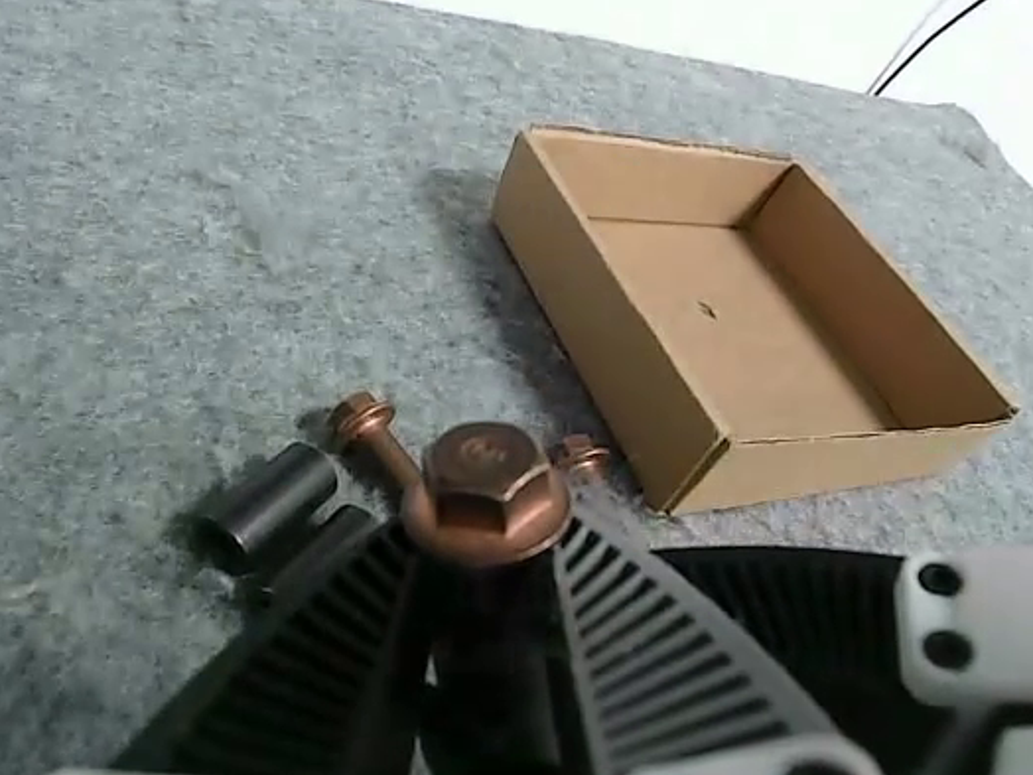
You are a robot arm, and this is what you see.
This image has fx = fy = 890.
Report the depth value at the copper hex-head bolt at pixel <495, 503>. Round it.
=> 4 inches
teleop here, will the copper hex-head bolt at pixel <495, 503> fit between the pads at 0.3 inches open? (yes/no)
=> no
